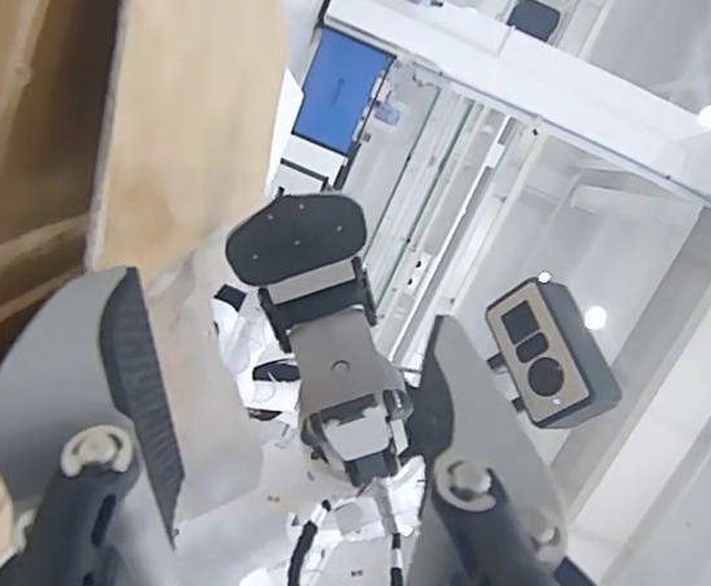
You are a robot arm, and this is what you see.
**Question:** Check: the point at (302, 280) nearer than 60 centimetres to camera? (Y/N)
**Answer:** Y

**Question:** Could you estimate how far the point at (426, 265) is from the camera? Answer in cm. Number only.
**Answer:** 720.2

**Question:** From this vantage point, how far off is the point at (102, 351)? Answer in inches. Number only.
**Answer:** 3.8

